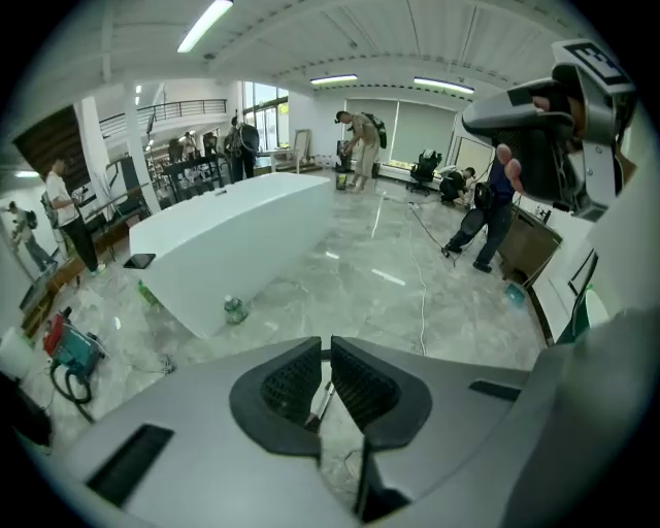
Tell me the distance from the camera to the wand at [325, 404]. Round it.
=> Approx. 0.6 m.
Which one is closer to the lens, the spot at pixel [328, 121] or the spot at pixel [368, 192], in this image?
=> The spot at pixel [368, 192].
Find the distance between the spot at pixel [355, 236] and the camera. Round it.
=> Approx. 1.7 m.
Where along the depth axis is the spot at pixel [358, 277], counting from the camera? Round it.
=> Approx. 1.2 m.
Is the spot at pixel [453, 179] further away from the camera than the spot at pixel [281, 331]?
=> Yep.
